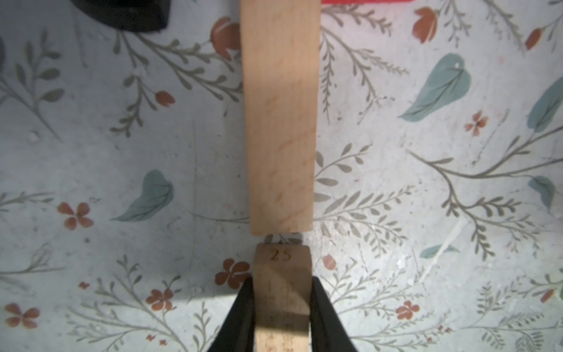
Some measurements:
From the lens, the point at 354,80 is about 79mm away.
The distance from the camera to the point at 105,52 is 66mm.
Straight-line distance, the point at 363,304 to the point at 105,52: 155mm.
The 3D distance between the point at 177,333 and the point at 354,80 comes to 137mm.
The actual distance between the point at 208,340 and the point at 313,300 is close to 64mm.
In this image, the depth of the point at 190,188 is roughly 81mm.
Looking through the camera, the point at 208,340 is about 102mm away.
